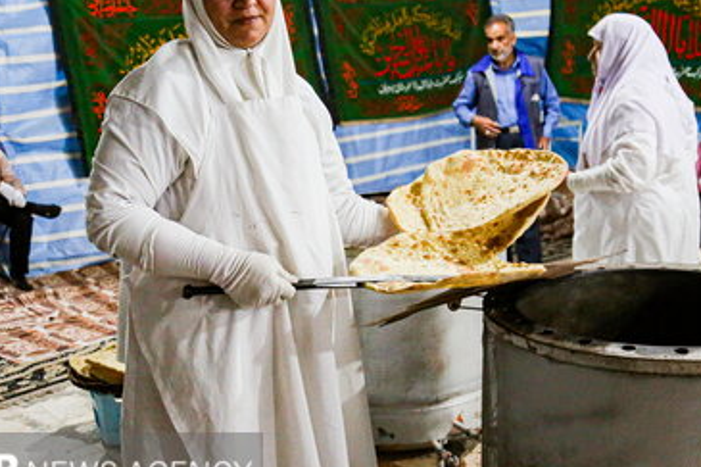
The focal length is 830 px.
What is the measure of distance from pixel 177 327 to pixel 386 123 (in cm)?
710

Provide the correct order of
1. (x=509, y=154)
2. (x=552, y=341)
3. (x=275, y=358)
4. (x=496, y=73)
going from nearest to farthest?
(x=552, y=341)
(x=275, y=358)
(x=509, y=154)
(x=496, y=73)

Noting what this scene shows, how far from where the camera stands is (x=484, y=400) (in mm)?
2115

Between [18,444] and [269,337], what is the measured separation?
246cm

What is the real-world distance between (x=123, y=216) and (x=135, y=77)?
336 millimetres

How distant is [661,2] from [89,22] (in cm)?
519

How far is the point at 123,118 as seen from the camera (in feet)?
6.30

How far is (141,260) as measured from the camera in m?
1.89

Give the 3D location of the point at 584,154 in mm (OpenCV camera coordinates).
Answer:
(1106, -373, 3863)

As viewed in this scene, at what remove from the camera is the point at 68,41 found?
7.07 metres

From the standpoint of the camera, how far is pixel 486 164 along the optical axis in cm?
258

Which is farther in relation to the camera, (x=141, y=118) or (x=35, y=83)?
(x=35, y=83)

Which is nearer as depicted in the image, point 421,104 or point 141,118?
point 141,118

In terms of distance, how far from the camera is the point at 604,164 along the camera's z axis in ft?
11.7

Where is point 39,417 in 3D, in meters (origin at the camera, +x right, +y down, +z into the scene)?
(-1.53, 0.92, 4.29)

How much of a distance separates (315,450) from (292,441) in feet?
0.21

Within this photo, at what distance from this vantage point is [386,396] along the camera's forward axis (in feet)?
10.4

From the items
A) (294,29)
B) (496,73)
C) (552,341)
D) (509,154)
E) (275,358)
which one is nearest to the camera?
(552,341)

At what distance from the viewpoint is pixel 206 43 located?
199 centimetres

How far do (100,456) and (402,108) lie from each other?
19.3 feet

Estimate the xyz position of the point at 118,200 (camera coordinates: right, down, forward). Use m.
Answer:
(-0.51, -0.07, 1.89)

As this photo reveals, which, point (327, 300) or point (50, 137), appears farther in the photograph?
point (50, 137)

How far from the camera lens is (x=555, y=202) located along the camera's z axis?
773 centimetres
